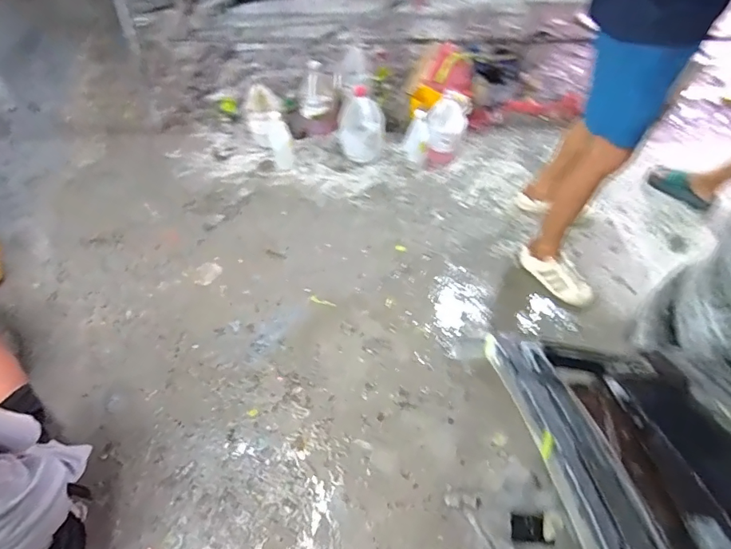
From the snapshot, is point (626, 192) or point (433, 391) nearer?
point (433, 391)

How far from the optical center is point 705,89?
2312mm

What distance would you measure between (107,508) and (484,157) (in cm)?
183.8

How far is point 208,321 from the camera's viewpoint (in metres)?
1.630

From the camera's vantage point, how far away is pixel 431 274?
1.724 meters

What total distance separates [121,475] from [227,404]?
0.340m

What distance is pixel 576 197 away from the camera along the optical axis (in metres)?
1.435

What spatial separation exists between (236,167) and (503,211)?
1.131 m

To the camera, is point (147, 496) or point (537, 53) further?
point (537, 53)

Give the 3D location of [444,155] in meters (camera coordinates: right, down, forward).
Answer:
(0.326, -0.490, 1.928)

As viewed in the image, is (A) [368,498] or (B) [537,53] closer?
(A) [368,498]

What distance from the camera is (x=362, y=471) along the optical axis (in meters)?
1.376

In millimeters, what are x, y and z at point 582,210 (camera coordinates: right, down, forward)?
(700, -208, 1517)

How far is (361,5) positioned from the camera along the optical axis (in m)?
2.587

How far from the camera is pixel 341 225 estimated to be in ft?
5.917

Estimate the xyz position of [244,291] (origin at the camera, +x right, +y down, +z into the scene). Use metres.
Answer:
(-0.434, 0.062, 1.686)

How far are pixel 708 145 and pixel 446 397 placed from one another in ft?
5.135

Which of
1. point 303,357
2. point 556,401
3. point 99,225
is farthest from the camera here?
point 99,225

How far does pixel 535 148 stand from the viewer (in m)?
2.112

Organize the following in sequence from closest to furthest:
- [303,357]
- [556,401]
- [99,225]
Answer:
[556,401] → [303,357] → [99,225]

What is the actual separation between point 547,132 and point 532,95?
0.604 feet

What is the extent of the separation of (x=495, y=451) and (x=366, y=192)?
1.065m

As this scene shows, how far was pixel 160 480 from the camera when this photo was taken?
1.360 m
